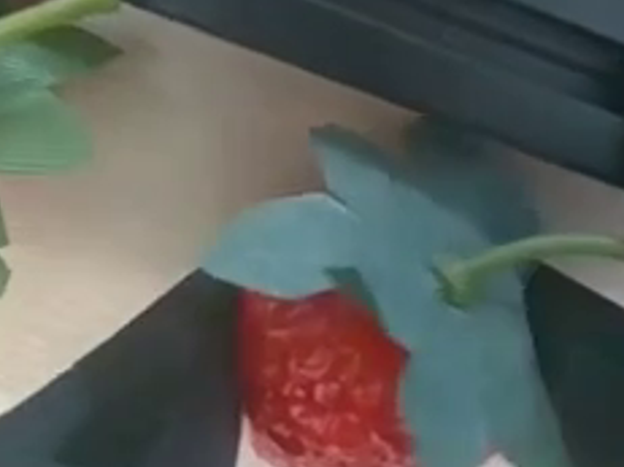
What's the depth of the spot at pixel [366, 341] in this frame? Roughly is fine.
It's 9 centimetres away.
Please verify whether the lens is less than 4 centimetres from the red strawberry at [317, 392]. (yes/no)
No.
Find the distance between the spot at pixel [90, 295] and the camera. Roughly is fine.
About 10 centimetres from the camera.
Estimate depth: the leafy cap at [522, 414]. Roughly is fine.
9 centimetres.
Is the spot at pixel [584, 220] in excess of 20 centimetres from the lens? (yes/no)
No.
